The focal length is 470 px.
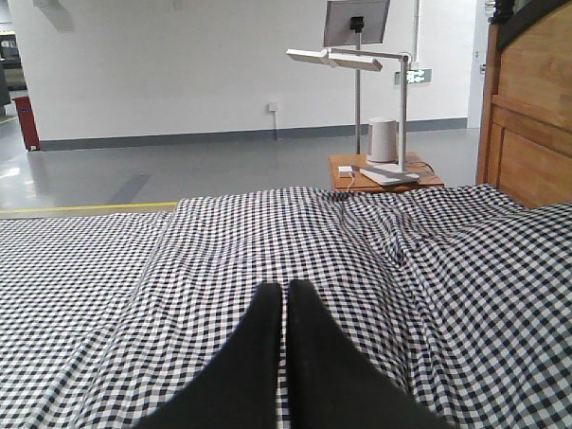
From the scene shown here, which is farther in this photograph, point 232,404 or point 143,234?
point 143,234

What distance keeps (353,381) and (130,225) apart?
1469mm

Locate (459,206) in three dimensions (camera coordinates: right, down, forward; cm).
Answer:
(50.1, -2.2, 136.4)

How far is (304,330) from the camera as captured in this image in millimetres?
90

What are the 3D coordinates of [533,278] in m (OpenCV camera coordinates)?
(0.394, 0.102, 0.760)

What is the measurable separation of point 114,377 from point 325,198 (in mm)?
821

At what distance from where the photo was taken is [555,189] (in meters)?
1.149

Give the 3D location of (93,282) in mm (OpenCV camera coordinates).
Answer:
(-462, 164, 1134)

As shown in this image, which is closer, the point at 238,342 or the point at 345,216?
the point at 238,342

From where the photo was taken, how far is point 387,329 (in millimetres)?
797

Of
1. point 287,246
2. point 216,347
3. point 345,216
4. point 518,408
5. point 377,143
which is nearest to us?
point 518,408

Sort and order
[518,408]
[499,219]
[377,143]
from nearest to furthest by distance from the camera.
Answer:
[518,408], [499,219], [377,143]

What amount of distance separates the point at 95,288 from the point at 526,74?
3.959ft

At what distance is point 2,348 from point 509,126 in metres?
1.373

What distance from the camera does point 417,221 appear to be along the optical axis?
1292 mm

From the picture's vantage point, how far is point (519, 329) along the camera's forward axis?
72.1 centimetres

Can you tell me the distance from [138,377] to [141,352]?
0.065 meters

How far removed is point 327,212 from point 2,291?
2.664 feet

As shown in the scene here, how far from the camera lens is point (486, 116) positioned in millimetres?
1510

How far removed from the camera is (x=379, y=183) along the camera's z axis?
168.8 centimetres

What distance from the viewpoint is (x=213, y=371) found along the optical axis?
3.19 inches

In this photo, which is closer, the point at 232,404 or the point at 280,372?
the point at 232,404

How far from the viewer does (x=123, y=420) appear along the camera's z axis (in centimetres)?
61.5
